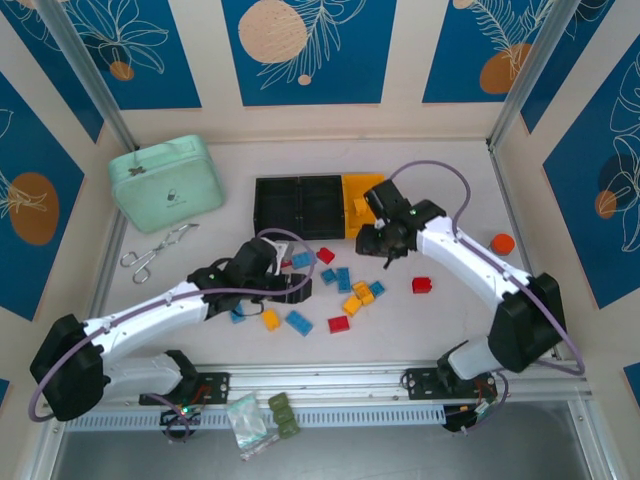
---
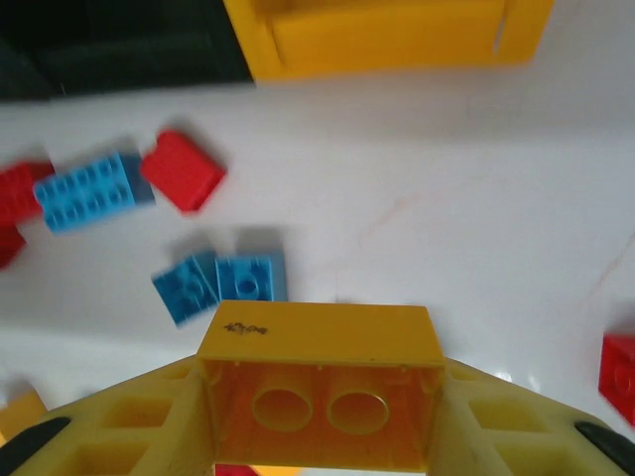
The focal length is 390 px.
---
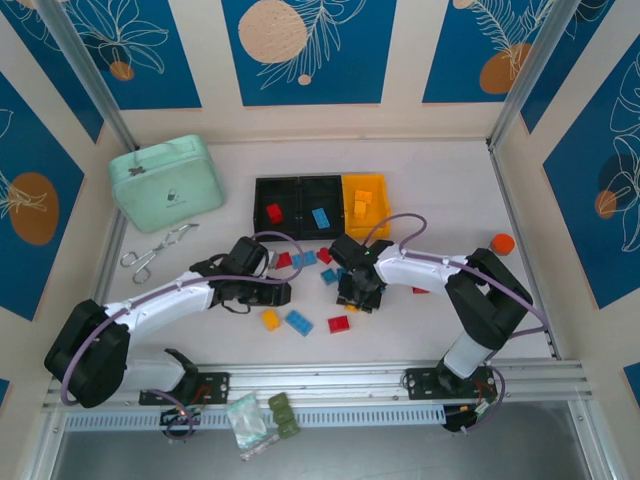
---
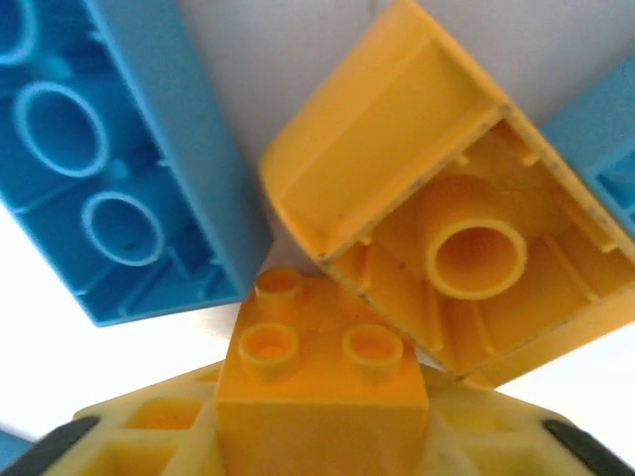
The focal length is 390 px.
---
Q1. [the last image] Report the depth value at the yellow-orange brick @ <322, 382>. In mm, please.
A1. 62 millimeters.

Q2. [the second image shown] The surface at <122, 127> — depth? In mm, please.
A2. 234 millimeters.

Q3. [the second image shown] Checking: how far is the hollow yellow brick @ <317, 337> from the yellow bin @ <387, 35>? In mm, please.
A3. 132 millimeters.

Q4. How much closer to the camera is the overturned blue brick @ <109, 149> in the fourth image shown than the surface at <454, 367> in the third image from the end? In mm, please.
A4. 31 millimeters.

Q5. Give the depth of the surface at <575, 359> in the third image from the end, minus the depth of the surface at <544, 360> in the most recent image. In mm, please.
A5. 134 millimeters.

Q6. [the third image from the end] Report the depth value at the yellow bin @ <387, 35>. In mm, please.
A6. 158 millimeters.

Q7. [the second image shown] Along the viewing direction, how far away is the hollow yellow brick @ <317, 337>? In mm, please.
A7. 82 millimeters.

